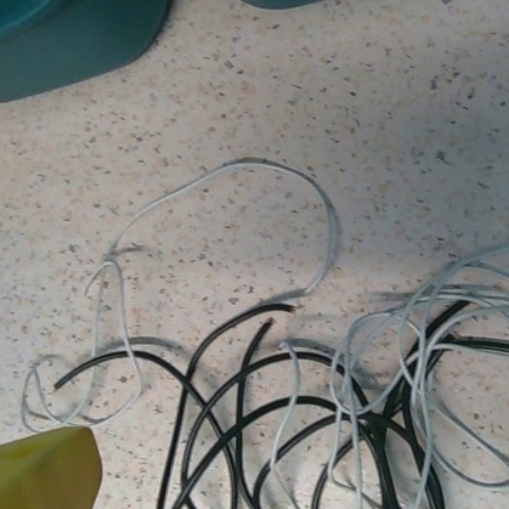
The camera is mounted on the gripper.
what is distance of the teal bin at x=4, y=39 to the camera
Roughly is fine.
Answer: The estimated depth of the teal bin at x=4, y=39 from the camera is 19 centimetres.
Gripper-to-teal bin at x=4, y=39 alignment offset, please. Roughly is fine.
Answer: For the TCP to aim directly at the teal bin at x=4, y=39, the required in-plane correction is 13 centimetres left and 7 centimetres up.
